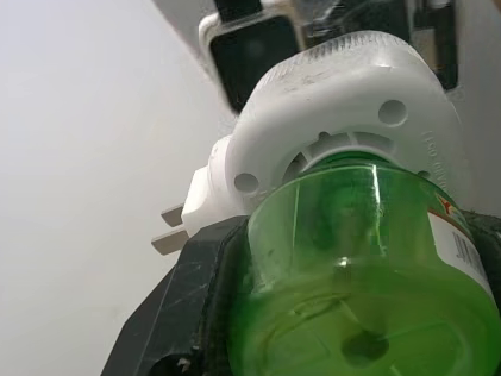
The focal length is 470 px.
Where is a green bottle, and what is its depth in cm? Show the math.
Location: (367, 323)
Edge pixels: (245, 271), (499, 318)
Size in pixels = √((499 − 245)² + (318 − 271)²) = 258 px
Actual size ≈ 4.0 cm
Distance = focal length × actual size / size in pixels = 470 × 4.0 / 258 = 7.3 cm
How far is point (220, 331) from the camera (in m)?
0.07
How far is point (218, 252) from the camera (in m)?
0.08
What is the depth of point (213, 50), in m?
0.19
